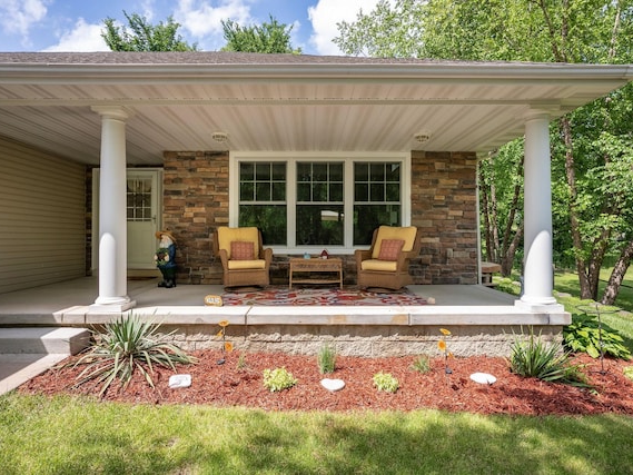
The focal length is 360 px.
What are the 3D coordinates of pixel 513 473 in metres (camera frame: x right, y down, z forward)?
(1.06, 1.26, 1.91)

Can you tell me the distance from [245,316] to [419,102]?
268 centimetres

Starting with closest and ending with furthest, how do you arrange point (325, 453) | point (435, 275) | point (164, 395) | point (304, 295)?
point (325, 453) → point (164, 395) → point (304, 295) → point (435, 275)

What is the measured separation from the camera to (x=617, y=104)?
7.46m

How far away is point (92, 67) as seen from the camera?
10.2 ft

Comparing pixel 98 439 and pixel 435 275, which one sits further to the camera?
pixel 435 275

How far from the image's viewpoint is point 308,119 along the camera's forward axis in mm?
4349

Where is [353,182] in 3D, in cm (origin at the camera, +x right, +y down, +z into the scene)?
(63, -93, 617)

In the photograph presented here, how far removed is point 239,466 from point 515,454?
5.16 ft

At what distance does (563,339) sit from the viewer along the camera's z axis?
3605mm

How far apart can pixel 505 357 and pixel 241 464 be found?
2.67m

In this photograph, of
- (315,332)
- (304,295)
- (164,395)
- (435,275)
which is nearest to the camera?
(164,395)

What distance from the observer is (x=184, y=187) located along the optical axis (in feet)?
20.2

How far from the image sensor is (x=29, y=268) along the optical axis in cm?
570

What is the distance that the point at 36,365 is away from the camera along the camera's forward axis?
312 centimetres

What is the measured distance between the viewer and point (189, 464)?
1981mm

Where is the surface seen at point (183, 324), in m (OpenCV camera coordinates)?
(-1.26, 0.82, 3.49)

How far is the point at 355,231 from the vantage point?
6.21m

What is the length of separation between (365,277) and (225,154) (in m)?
3.12

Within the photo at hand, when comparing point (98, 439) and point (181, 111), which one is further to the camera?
point (181, 111)

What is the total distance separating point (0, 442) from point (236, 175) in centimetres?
462

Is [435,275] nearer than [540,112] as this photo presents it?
No

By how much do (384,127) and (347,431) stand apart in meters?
3.56
